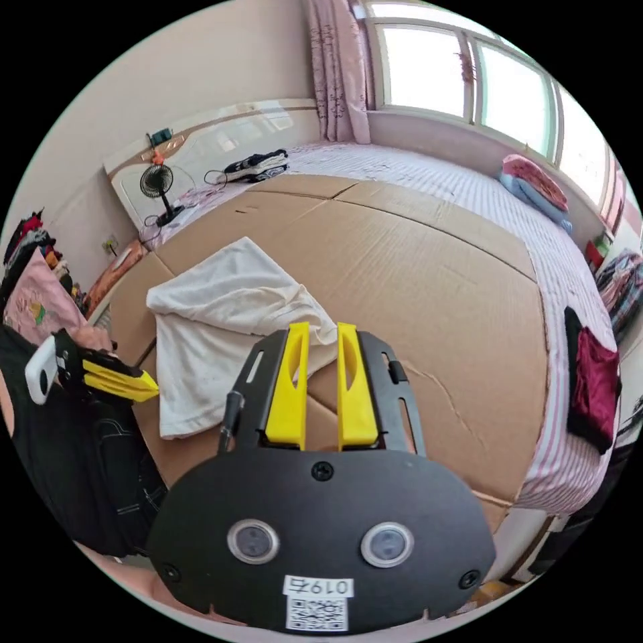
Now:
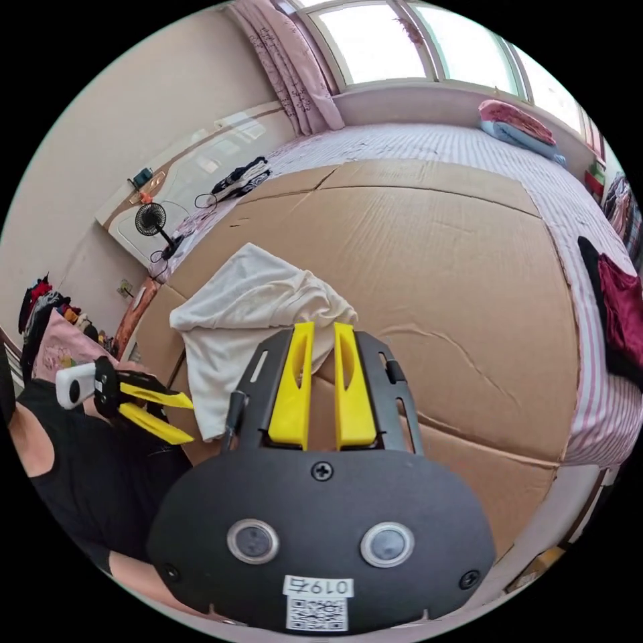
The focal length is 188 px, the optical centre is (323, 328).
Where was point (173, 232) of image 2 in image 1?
[174, 200]
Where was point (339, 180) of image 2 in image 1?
[357, 197]
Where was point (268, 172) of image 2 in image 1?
[286, 167]
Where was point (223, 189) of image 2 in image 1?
[236, 171]
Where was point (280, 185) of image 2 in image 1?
[296, 184]
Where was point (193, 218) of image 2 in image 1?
[198, 191]
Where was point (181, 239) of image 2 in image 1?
[180, 209]
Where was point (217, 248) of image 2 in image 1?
[216, 229]
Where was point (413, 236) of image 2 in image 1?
[420, 274]
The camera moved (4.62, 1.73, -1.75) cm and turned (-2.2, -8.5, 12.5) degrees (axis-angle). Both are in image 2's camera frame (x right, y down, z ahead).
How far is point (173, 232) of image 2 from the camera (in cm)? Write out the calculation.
Match in image 1: (174, 200)
Lens distortion: too large to triangulate
Depth ~ 130.6 cm
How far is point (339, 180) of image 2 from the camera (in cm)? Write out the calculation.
Match in image 1: (357, 197)
Lens distortion: too large to triangulate
Depth ~ 68.0 cm
